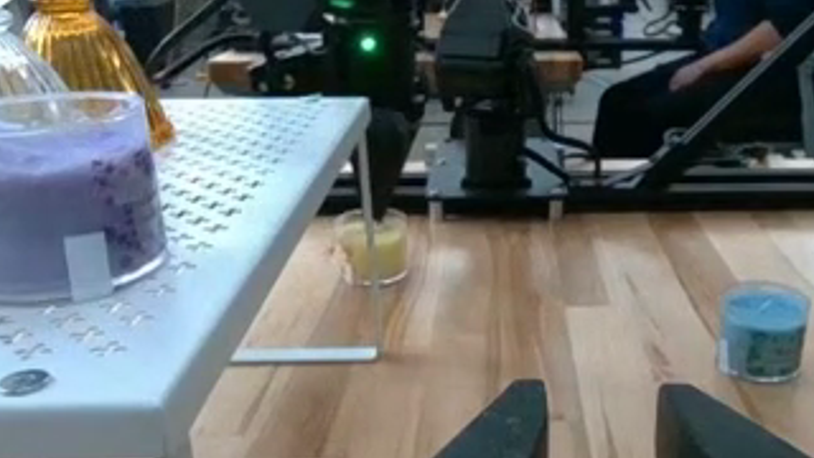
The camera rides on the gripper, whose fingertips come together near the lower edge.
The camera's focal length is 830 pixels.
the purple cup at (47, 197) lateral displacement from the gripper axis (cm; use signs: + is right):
-12.5
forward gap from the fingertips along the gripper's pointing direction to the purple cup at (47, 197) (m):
0.092
